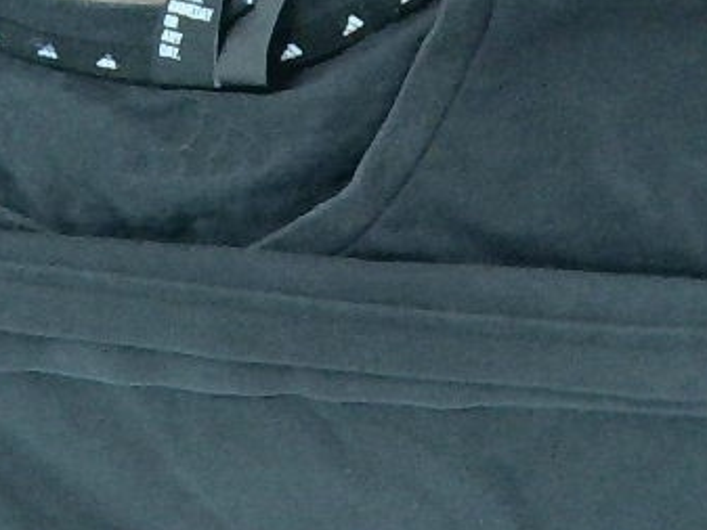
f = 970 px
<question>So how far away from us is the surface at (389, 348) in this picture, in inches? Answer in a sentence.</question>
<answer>Relative to the camera, the surface at (389, 348) sits at a depth of 10.5 inches.</answer>
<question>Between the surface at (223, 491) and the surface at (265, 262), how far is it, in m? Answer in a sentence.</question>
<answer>The vector from the surface at (265, 262) to the surface at (223, 491) has a length of 0.070 metres.</answer>
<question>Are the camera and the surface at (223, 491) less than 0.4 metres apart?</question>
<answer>Yes</answer>
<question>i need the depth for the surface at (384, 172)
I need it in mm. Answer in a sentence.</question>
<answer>The surface at (384, 172) has a depth from the camera of 271 millimetres.</answer>
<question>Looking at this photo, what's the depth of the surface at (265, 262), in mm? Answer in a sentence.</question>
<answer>The camera sees the surface at (265, 262) at a depth of 275 millimetres.</answer>
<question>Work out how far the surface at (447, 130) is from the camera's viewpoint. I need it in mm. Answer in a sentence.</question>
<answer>The z-distance from the camera to the surface at (447, 130) is 270 millimetres.</answer>
